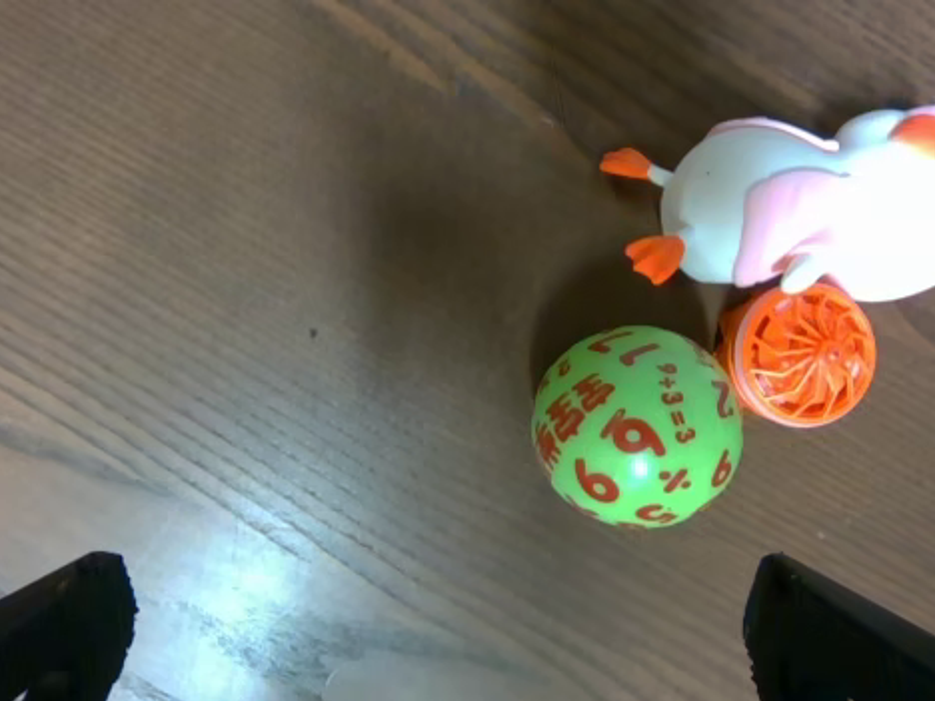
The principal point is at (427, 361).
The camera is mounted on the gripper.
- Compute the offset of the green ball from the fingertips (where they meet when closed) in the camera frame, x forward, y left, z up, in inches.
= (3.6, -2.4, 0.7)
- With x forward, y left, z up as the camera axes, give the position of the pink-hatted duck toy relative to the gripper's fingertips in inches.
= (4.4, -5.6, 3.2)
